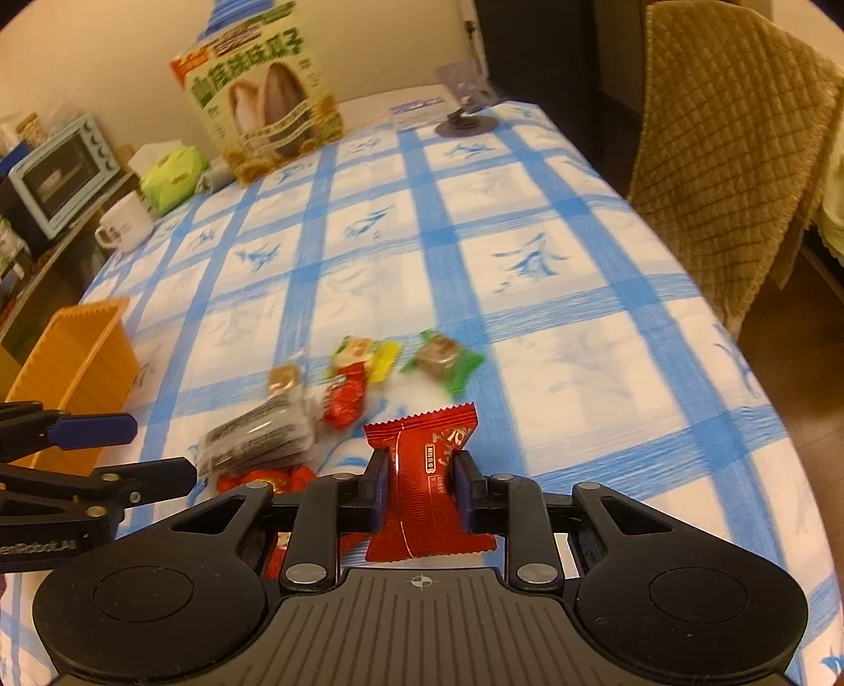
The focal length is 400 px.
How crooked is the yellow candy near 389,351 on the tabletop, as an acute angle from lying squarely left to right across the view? 69°
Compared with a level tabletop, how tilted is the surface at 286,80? 89°
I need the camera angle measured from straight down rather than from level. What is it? 42°
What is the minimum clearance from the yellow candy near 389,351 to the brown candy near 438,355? 0.7 inches
